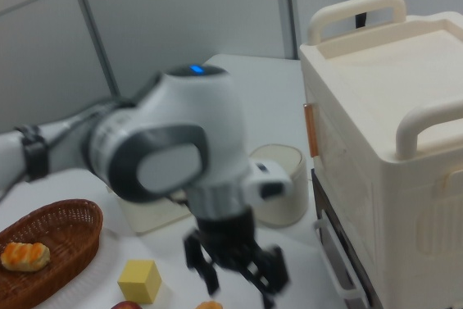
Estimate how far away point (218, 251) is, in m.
0.619
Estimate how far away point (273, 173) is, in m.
0.600
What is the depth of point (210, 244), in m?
0.620
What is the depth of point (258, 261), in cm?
65.9
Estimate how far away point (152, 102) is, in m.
0.524
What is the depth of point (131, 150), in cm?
49.7
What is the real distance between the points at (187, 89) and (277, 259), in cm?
24.8
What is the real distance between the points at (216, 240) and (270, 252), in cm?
7.0
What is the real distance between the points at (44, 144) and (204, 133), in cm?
18.6
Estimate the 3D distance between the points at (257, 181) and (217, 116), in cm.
10.1
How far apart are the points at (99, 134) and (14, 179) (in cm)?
11.4
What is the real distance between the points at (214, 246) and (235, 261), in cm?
4.0
